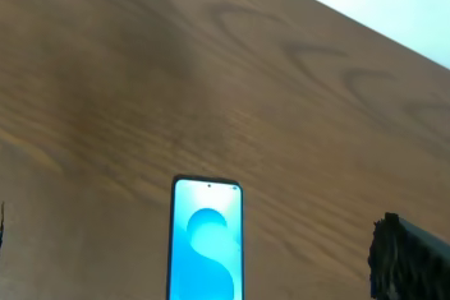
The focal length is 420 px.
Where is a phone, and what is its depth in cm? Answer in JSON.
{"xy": [205, 250], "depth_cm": 39.8}
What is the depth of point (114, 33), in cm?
46.1
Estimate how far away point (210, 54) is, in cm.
49.6
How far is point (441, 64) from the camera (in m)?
0.640
